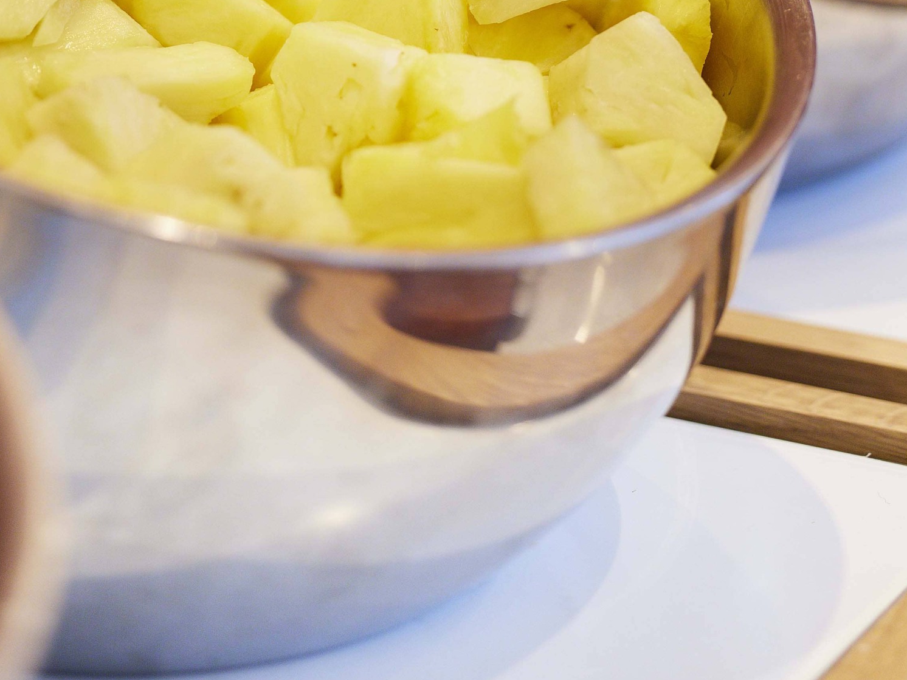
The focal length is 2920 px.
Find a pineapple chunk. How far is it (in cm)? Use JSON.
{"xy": [157, 74], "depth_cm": 46.0}
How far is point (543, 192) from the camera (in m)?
0.427
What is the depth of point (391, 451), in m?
0.405
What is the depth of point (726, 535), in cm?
49.4
